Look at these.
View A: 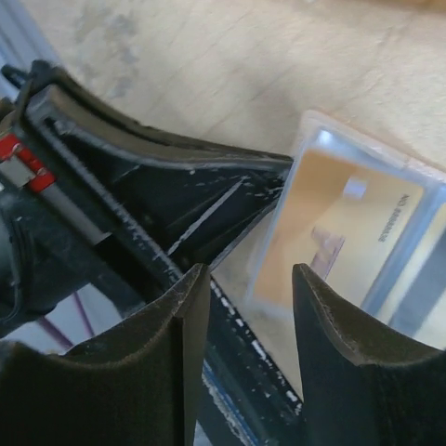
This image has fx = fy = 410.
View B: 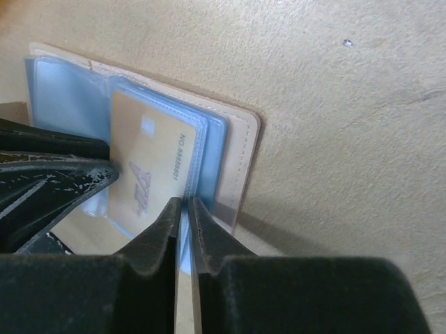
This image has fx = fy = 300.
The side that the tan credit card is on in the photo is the left.
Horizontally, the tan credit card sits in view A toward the right.
